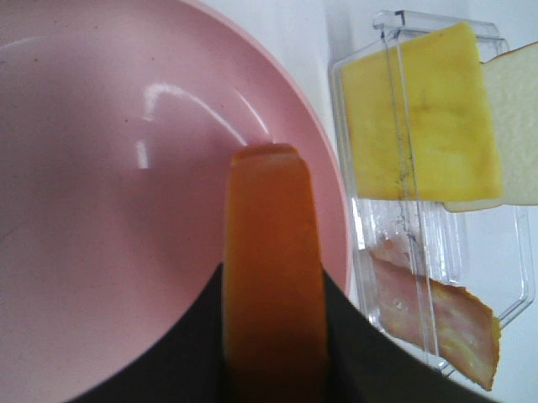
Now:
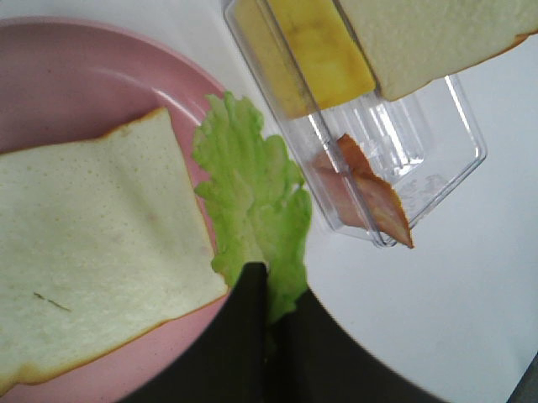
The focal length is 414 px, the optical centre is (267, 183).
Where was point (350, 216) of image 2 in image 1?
[402, 326]
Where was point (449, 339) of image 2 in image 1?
out of view
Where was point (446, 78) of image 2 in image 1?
[514, 207]
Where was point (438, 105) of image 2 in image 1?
[490, 231]
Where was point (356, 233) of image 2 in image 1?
hidden
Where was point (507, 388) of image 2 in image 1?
out of view
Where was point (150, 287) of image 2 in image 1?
hidden
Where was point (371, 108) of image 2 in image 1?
[424, 212]
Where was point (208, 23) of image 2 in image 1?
[313, 70]
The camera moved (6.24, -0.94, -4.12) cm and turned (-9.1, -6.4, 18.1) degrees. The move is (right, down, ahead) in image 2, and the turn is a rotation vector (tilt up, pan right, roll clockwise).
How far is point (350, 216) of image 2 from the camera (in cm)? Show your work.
Match in image 1: (402, 326)
Lens distortion: small
Without the rotation = (402, 326) rotated by (9.1, 6.4, -18.1) degrees = (478, 206)
Parallax in x = 478 − 350 = 128 px
Pixels from centre = 478 − 267 = 211 px
Depth = (focal length × move right − pixels from centre × move ahead) ÷ parallax = (414 × 6.24 − 211 × (-4.12)) ÷ 128 = (2583.36 − (-869.32)) ÷ 128 = 3452.68 ÷ 128 = 27.0 cm
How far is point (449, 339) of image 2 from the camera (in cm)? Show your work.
Match in image 1: out of view, so can't triangulate
Depth ≈ 36.5 cm
